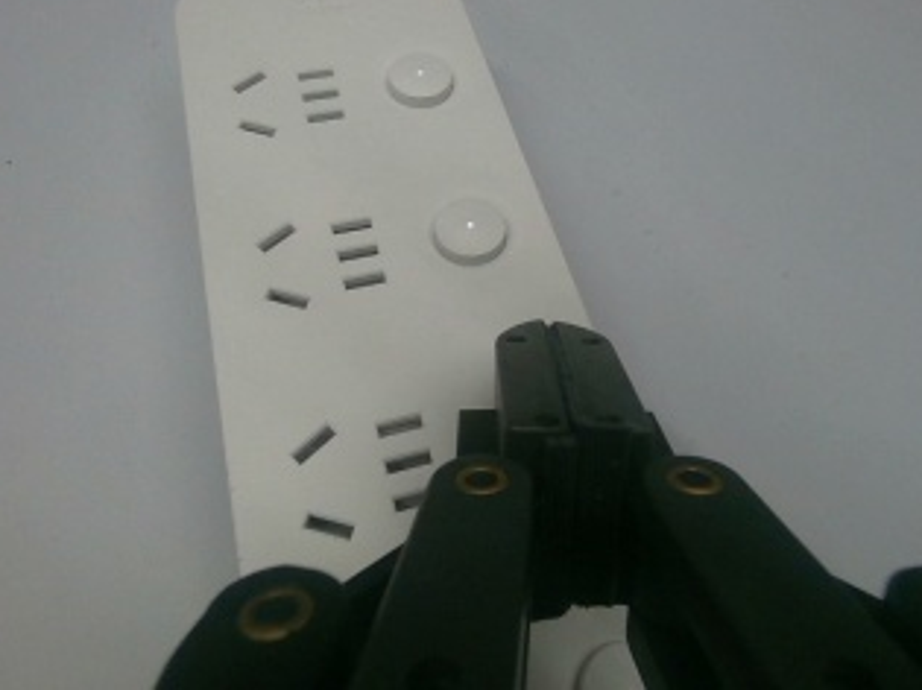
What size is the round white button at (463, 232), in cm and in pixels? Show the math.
True size ≈ 1.5 cm
Opposite edges: (431, 232), (507, 232)
Size in pixels = 507 − 431 = 76 px
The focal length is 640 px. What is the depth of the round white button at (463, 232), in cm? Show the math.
Depth = focal length × true size ÷ size in pixels = 640 × 1.5 ÷ 76 = 12.6 cm
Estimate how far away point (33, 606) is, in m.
0.118
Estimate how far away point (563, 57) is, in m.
0.197
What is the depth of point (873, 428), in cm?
14.9
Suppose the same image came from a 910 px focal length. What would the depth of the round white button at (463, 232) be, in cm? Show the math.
Depth = focal length × true size ÷ size in pixels = 910 × 1.5 ÷ 76 = 18.0 cm
